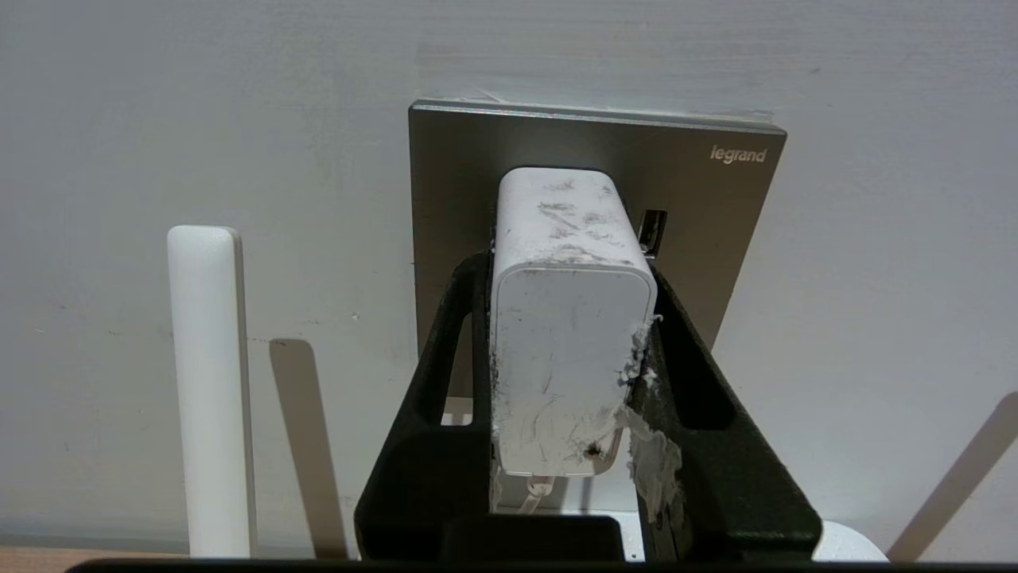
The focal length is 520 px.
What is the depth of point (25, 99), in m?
0.127
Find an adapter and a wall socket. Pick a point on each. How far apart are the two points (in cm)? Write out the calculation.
Adapter: pixel (569, 318), depth: about 9.3 cm
Wall socket: pixel (700, 208), depth: about 12.6 cm
Offset across the image: about 4.4 cm
Depth offset = 12.6 - 9.3 = 3.3 cm
Total distance = sqrt(offset across the image^2 + depth offset^2) = sqrt(4.4^2 + 3.3^2) = 5.5 cm
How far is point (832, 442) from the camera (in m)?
0.186
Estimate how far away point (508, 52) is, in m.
0.119
